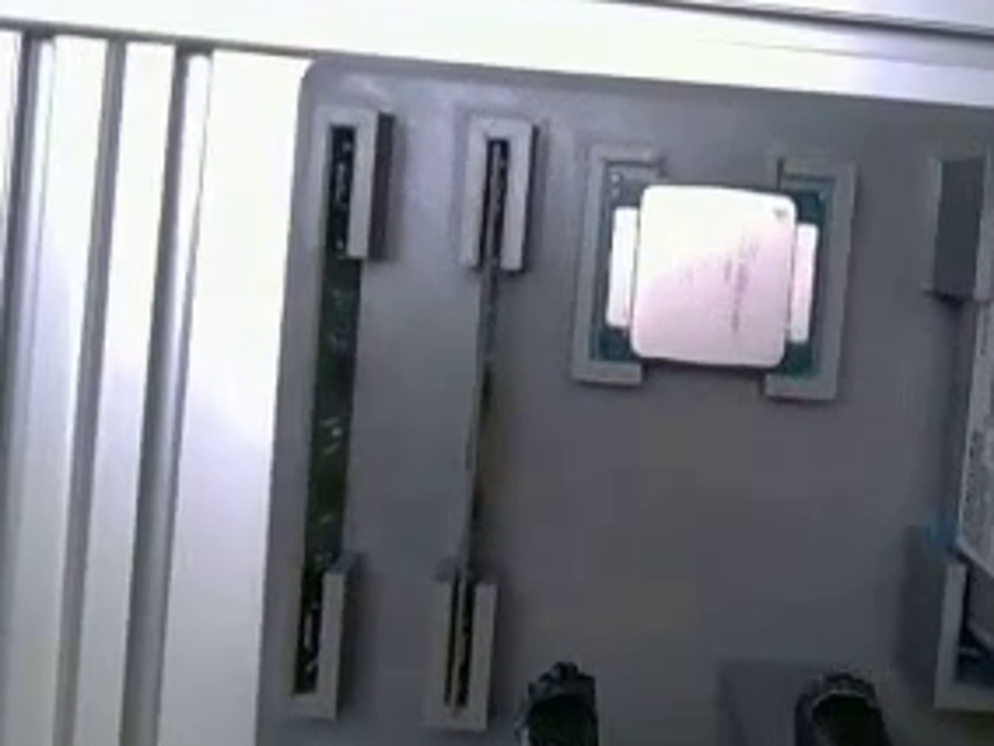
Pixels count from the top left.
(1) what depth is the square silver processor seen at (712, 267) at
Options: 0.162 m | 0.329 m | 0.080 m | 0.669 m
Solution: 0.329 m
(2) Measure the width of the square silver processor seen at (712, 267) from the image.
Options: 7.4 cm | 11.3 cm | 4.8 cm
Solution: 4.8 cm
